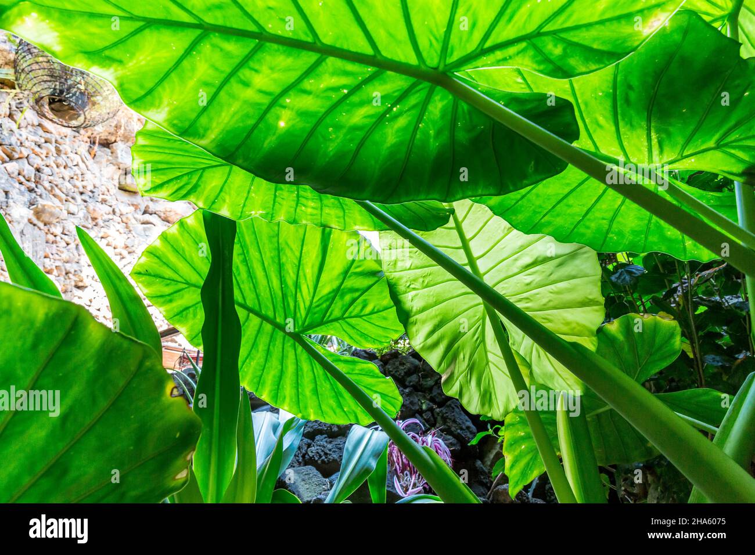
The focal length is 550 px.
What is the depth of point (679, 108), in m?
0.781
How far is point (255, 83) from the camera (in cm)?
67.6
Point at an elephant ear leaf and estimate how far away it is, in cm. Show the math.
Location: (251, 192)
Endpoints: (133, 162), (439, 226)
Span in pixels = √((439 − 133)² + (226 − 162)²) = 313 px
Physical span ≈ 59.1 cm
Distance from the camera = focal length × physical span ÷ span in pixels = 550 × 59.1 ÷ 313 = 103.8 cm
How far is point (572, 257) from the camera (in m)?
1.189
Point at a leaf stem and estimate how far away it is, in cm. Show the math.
Location: (521, 386)
Endpoints: (453, 213), (566, 501)
Span in pixels = √((566 − 453)² + (501 − 213)²) = 309 px
Physical span ≈ 46.5 cm
Distance from the camera = focal length × physical span ÷ span in pixels = 550 × 46.5 ÷ 309 = 82.8 cm
